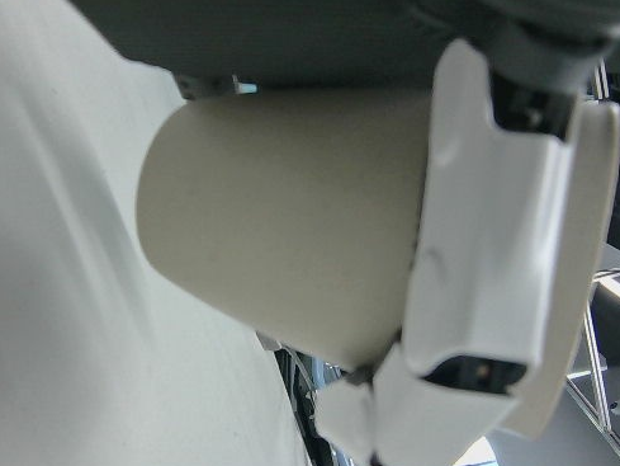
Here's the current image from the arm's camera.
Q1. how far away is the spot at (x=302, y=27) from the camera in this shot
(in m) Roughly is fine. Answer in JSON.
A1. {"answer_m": 0.08}

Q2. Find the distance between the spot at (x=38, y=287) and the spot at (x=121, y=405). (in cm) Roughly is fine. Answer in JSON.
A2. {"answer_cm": 6}

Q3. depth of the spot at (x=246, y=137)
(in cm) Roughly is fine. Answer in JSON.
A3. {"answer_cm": 12}

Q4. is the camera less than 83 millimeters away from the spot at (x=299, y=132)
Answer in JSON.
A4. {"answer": false}

